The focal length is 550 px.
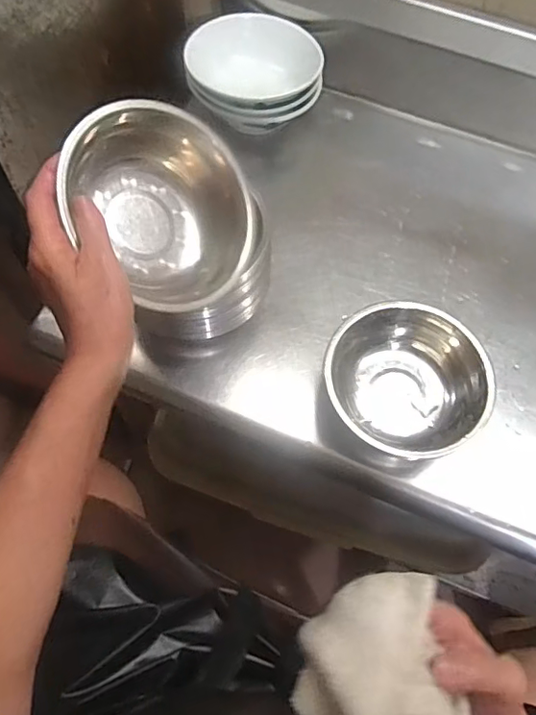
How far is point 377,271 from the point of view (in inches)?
23.81

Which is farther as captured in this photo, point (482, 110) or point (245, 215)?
point (482, 110)

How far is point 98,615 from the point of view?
0.531m

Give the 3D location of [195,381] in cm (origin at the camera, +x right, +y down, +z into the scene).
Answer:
(-7.3, 2.4, 54.6)

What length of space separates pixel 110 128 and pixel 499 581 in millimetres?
952

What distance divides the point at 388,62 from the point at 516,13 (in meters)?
0.150

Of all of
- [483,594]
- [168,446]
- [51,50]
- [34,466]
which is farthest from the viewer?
[483,594]

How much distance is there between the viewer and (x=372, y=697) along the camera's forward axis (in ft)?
0.911

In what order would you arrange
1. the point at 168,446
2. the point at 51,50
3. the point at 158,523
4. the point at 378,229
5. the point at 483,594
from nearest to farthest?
the point at 51,50, the point at 378,229, the point at 168,446, the point at 483,594, the point at 158,523

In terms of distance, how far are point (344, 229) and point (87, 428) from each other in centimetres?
39.6

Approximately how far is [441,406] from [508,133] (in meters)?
0.396

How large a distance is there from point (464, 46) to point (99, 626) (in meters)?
0.753

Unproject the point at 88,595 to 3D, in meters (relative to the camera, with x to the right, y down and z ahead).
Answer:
(-0.176, 0.234, 0.533)

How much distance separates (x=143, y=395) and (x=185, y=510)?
68.2 cm

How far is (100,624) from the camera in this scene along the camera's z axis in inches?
20.88

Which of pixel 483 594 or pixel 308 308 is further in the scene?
pixel 483 594

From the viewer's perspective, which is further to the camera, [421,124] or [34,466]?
[421,124]

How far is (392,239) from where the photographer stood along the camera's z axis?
62.7 cm

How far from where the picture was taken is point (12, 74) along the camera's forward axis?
1.626 feet

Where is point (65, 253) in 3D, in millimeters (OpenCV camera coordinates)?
(-127, -65, 344)

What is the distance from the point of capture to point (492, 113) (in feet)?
2.246

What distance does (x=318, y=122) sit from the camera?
71.5 cm

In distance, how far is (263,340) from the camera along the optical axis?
0.567 m
